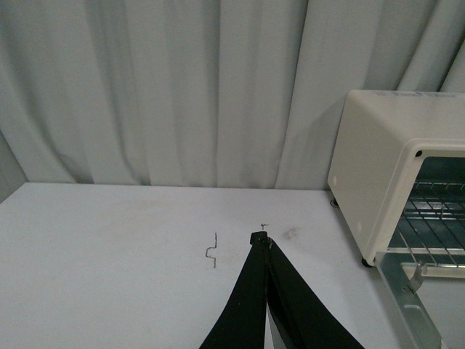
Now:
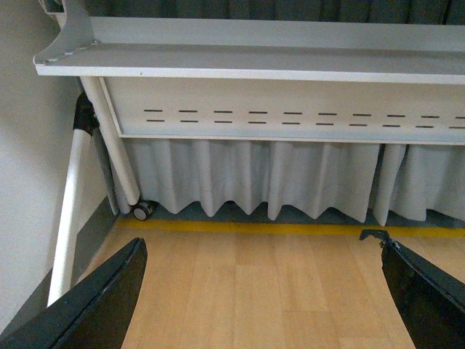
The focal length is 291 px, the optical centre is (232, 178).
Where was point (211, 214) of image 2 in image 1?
hidden
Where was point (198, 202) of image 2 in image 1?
hidden
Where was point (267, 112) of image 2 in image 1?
hidden
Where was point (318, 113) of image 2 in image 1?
hidden
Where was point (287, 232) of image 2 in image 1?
hidden
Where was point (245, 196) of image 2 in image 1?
hidden
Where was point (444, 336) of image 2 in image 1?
on the gripper
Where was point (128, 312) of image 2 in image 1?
on the gripper
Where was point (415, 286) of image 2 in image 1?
on the gripper
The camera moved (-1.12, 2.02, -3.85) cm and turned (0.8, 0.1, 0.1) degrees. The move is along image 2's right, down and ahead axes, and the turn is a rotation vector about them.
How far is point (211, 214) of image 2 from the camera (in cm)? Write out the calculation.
In image 1: hidden, so can't triangulate
Depth: about 93.7 cm
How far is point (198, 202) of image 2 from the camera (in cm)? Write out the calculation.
In image 1: hidden, so can't triangulate
Depth: about 101.7 cm
